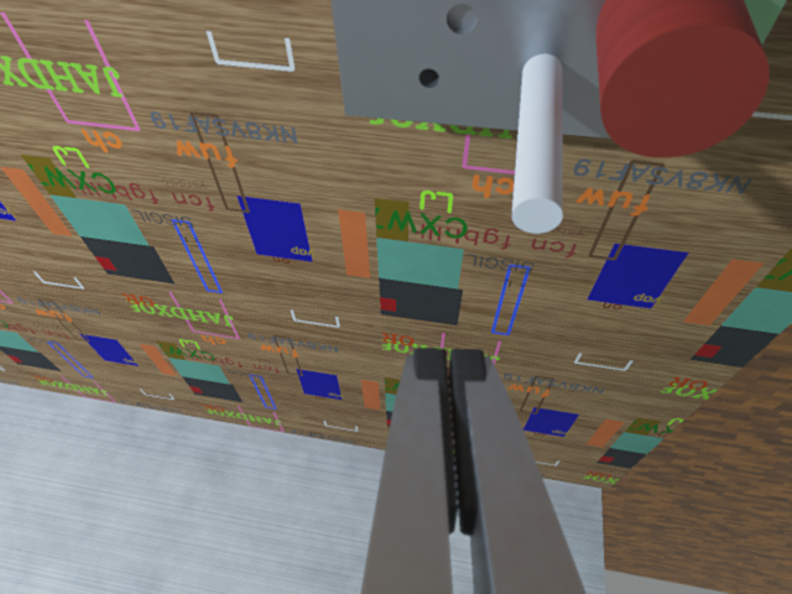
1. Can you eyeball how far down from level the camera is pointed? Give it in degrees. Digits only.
35
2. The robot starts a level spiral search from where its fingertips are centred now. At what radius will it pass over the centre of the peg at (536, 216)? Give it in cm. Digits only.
2.0
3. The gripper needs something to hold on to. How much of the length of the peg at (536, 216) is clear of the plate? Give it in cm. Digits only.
6.0
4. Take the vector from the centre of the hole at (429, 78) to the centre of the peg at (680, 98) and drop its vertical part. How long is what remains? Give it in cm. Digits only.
6.7
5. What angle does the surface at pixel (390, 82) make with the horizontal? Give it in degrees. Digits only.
0
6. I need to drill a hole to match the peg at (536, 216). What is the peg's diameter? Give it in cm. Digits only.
1.2
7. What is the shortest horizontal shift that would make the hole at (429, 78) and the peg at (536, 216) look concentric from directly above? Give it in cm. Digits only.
3.5
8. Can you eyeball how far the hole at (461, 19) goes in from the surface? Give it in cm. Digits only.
0.3
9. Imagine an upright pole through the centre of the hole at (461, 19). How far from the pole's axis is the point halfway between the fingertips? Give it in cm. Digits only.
2.7
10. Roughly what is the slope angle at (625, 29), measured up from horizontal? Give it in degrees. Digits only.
90
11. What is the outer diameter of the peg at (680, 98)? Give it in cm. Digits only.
3.4
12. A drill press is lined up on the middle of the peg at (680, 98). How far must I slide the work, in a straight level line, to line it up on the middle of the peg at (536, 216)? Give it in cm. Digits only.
3.3
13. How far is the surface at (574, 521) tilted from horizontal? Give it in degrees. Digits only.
90
